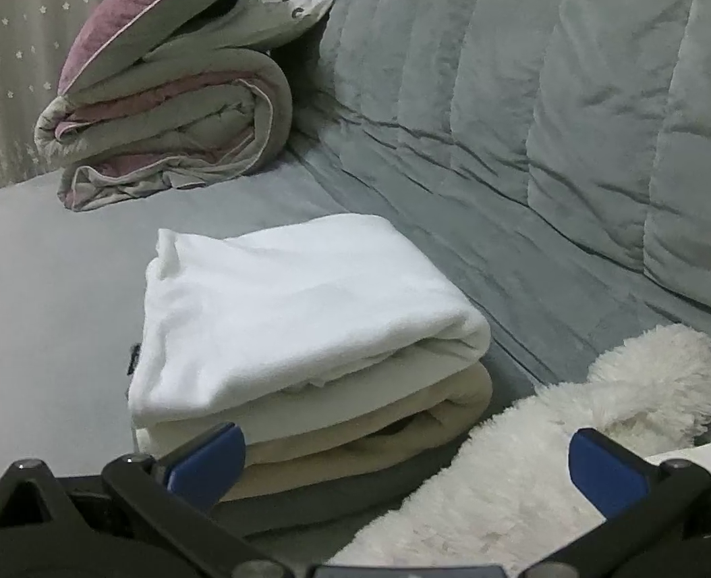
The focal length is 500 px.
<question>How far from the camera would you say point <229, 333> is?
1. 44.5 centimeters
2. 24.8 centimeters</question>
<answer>2.</answer>
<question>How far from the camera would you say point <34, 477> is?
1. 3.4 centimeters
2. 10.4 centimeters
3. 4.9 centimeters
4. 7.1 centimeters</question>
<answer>4.</answer>
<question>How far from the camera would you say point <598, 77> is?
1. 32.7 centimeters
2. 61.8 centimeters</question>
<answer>1.</answer>
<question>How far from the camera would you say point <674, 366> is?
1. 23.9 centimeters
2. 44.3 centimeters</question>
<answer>1.</answer>
